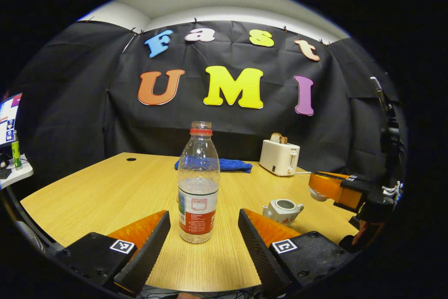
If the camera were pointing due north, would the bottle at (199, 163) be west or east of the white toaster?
west
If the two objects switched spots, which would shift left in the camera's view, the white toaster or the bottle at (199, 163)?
the white toaster
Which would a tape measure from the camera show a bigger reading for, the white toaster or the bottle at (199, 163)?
the white toaster
